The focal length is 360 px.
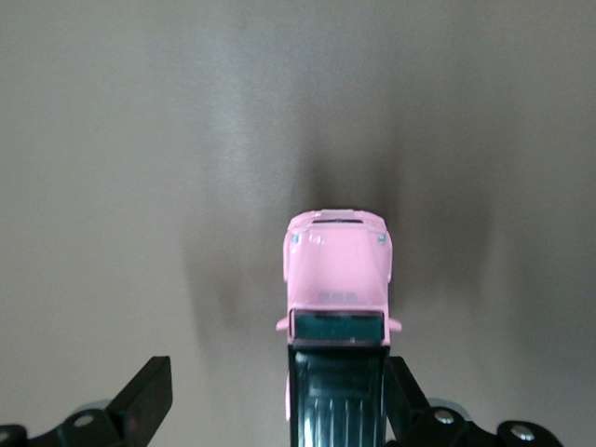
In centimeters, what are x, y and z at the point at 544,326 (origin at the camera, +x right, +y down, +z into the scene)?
(13.2, 5.4, 19.4)

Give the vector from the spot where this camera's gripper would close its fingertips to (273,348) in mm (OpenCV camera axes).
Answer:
(-6, 8, 45)

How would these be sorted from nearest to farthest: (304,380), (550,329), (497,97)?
(304,380)
(497,97)
(550,329)

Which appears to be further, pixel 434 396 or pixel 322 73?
pixel 434 396

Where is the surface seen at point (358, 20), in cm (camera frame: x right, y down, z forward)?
(2.7, -9.7, 16.9)

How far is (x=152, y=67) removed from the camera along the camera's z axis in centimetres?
18.0

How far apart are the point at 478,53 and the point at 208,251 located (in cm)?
16.8

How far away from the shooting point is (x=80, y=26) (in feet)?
0.584

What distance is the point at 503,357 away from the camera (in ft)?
0.656

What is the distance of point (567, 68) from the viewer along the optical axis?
167 millimetres

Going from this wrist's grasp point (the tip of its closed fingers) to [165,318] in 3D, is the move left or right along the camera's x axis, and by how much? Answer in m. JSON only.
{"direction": "left", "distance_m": 0.069}

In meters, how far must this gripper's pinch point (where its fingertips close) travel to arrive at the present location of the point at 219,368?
0.067

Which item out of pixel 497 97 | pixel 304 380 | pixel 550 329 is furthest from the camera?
pixel 550 329

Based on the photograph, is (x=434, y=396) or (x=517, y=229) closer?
(x=517, y=229)

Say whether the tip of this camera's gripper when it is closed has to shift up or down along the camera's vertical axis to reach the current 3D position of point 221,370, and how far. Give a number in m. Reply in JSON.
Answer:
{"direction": "down", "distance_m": 0.023}

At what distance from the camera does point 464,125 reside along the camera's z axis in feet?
0.577

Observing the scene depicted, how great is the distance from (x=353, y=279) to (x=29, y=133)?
7.37 inches

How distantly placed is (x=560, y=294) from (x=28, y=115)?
298 millimetres

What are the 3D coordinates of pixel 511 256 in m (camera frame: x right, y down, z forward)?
(0.111, 0.015, 0.188)

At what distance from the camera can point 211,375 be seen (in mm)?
216

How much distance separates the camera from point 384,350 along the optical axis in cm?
14.1

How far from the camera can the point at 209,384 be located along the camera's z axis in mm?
217

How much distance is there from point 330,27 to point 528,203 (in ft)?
0.432

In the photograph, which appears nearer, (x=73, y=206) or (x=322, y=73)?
(x=322, y=73)

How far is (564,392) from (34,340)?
1.028 feet

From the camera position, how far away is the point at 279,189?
0.620ft

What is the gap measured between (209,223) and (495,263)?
0.154 metres
